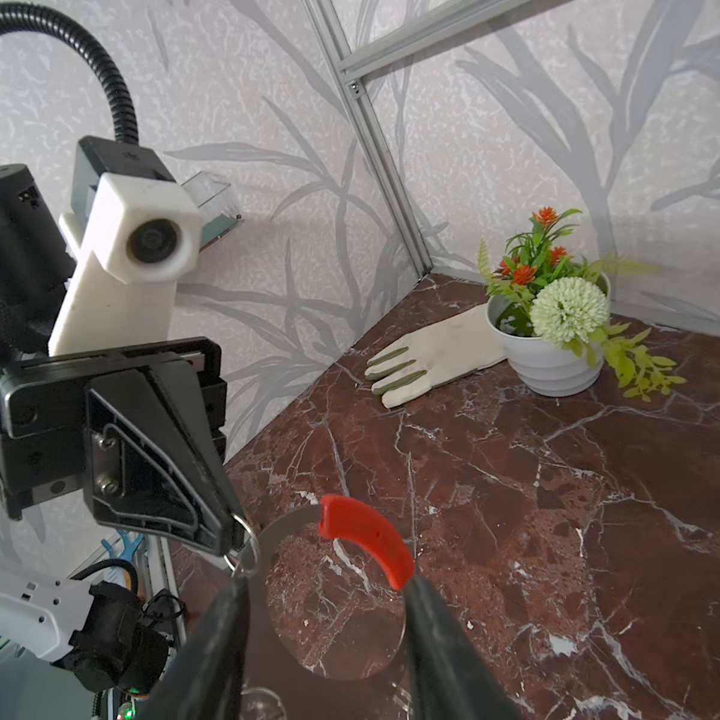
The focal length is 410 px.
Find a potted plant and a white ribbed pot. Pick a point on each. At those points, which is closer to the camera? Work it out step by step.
Potted plant: pixel (546, 288), depth: about 41.5 cm
White ribbed pot: pixel (549, 368), depth: about 47.5 cm
Compare the depths: 41.5 < 47.5
Closer: potted plant
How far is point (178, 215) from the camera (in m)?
0.15
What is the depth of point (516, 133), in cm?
55.8
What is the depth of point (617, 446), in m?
0.44
